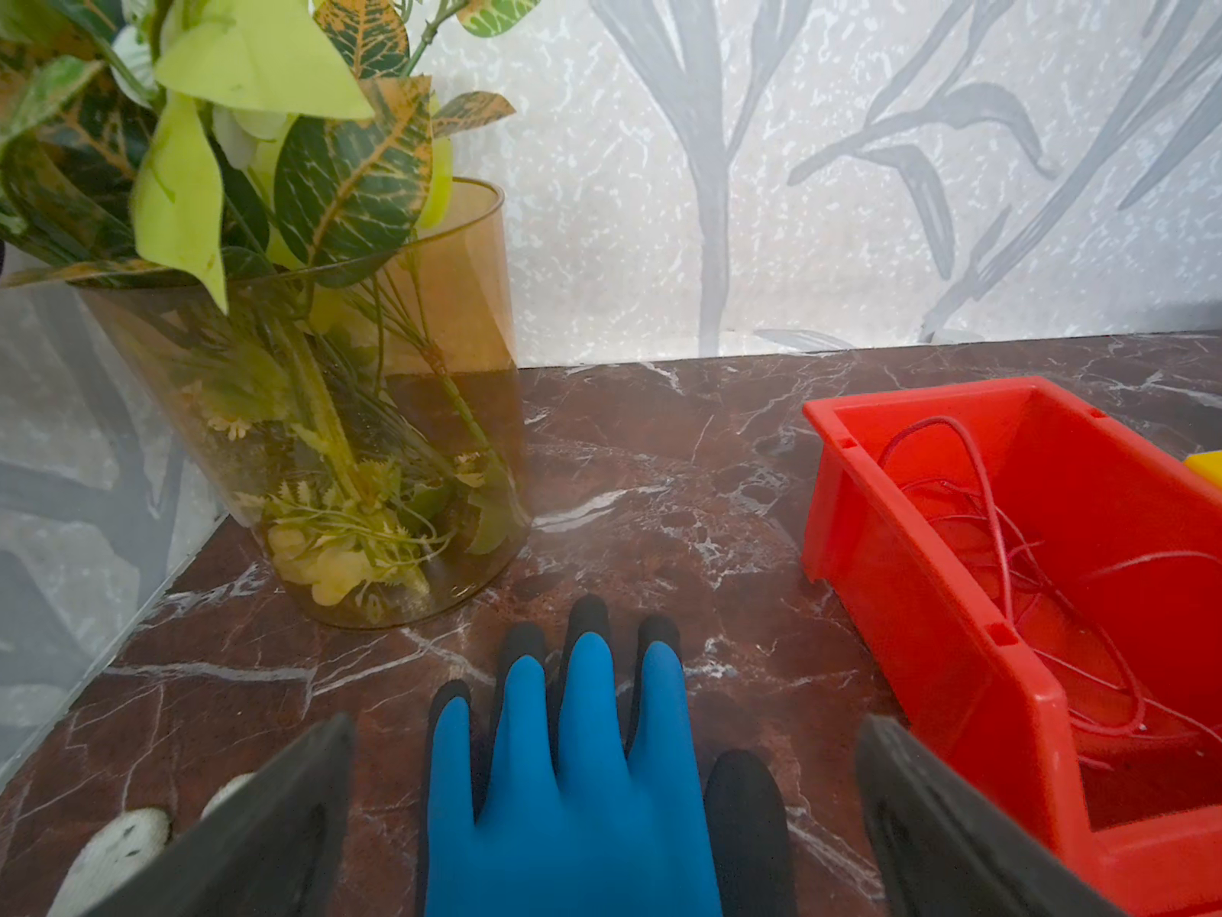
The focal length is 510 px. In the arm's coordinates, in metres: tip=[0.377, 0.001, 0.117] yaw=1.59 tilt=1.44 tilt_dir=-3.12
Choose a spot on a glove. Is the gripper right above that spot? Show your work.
Glove: pixel (595, 832)
Going straight down, the gripper lands: below the image
Gap right in the image ≈ -0.007 m
Gap up in the image ≈ 0.020 m
Image right, in the arm's axes = (cos(yaw), sin(yaw)) = (cos(1.59), sin(1.59)) = (-0.019, 1.000)
Image up, in the arm's axes = (-sin(yaw), cos(yaw)) = (-1.000, -0.019)
Move = gap right × image right + gap up × image up = -0.007 × (-0.019, 1.000) + 0.020 × (-1.000, -0.019) = (-0.020, -0.007) m
New position = tip + move = (0.377, 0.001) + (-0.020, -0.007) = (0.357, -0.006) m
Distance to move = √((-0.020)² + (-0.007)²) = 0.021 m
Lined up (within 0.02 m)? 0.021 ≥ 0.02, so no
